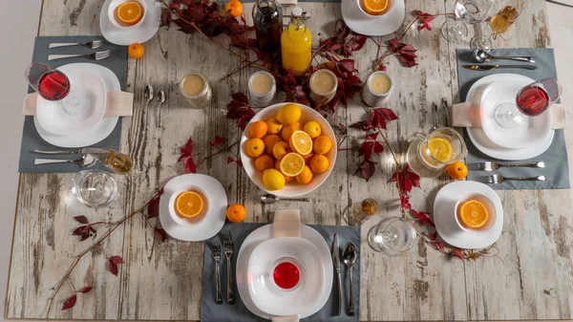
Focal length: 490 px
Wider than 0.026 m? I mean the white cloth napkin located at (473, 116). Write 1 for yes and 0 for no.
1
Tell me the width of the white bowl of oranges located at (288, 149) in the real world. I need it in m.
0.26 m.
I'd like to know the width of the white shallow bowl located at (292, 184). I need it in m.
0.26 m.
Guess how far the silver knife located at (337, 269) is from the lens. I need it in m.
1.35 m.
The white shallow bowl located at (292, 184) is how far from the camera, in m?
1.33 m.
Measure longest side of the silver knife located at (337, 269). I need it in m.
0.22 m.
